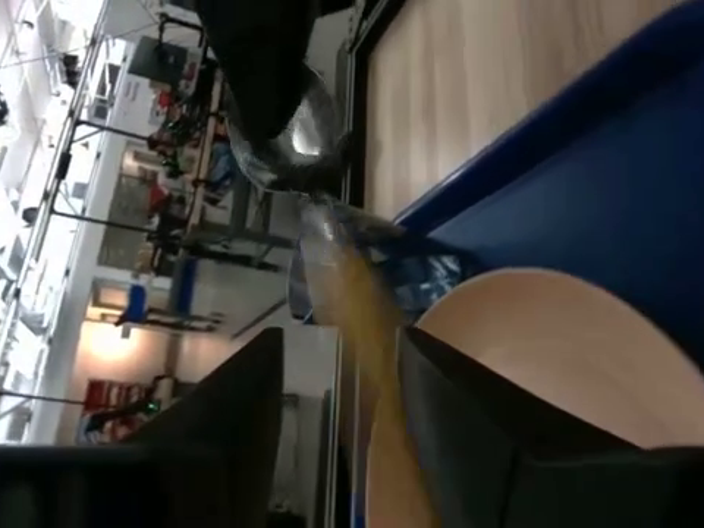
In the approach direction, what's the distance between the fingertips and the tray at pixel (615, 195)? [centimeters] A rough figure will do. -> Around 15 centimeters to go.
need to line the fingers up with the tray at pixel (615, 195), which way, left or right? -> Right, no doubt.
